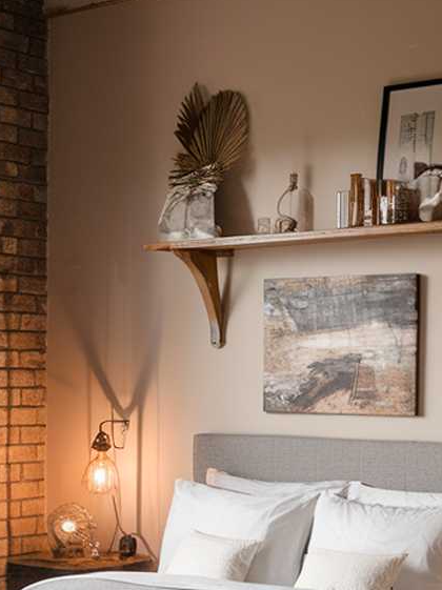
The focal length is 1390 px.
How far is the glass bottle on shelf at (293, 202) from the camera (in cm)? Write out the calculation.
Edges: (293, 172), (293, 233)
Physical span ≈ 22.3 cm
Apparent span = 233 - 172 = 61 px
Distance = focal length × physical span / apparent span = 1390 × 22.3 / 61 = 508.1 cm
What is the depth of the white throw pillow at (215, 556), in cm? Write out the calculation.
Edges: (159, 565), (246, 576)
Physical span ≈ 29.4 cm
Apparent span = √((246 - 159)² + (576 - 565)²) = 88 px
Distance = focal length × physical span / apparent span = 1390 × 29.4 / 88 = 464.4 cm
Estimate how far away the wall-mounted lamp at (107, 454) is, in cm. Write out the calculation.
Edges: (115, 414), (97, 495)
Physical span ≈ 33.2 cm
Apparent span = √((115 - 97)² + (495 - 414)²) = 83 px
Distance = focal length × physical span / apparent span = 1390 × 33.2 / 83 = 556.0 cm
